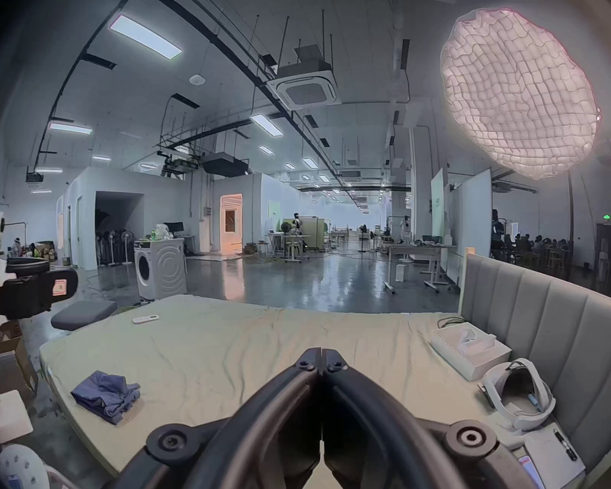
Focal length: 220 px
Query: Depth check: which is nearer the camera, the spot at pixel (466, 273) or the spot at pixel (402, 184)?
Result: The spot at pixel (466, 273)
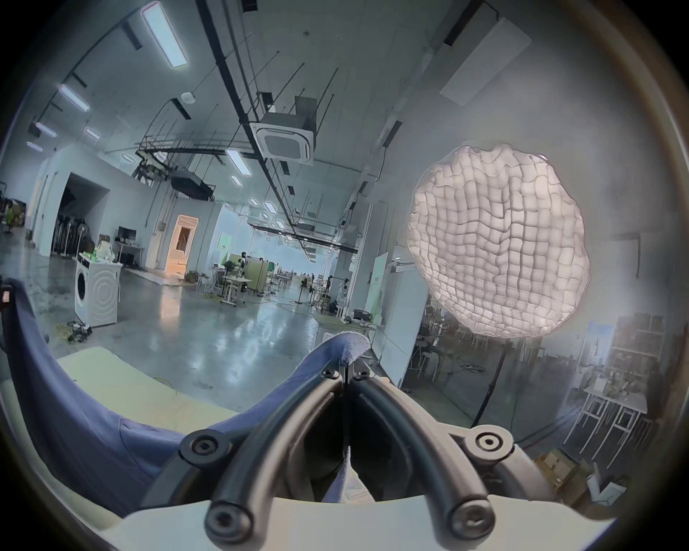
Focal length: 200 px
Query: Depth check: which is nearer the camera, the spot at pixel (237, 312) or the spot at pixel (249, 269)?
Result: The spot at pixel (237, 312)
